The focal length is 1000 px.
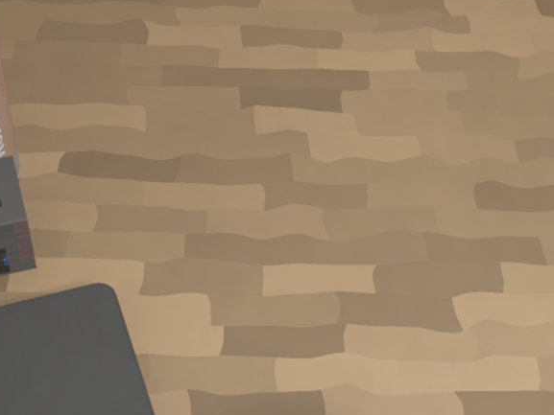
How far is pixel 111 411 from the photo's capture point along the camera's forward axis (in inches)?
17.99

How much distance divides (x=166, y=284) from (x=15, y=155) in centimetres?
11.6

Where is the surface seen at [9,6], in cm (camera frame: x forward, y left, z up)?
(65.2, 17.6, 13.3)

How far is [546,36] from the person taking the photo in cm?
67.0

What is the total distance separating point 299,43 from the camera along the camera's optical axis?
0.648 m

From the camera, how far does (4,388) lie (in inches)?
18.13

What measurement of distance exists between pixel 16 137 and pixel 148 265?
0.400ft

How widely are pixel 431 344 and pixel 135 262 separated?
0.525 ft

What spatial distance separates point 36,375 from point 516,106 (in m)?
0.337

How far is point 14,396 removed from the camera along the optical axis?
1.504 ft

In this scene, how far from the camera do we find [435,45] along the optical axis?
65.6 centimetres

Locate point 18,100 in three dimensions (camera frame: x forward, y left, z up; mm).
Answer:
(597, 156, 65)

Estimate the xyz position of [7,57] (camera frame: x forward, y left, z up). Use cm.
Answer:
(62.0, 16.9, 9.4)

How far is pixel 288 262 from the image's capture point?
534 millimetres

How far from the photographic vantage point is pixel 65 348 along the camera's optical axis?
18.76 inches

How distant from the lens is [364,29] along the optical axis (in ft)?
2.171

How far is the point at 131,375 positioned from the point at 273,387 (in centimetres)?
6.9
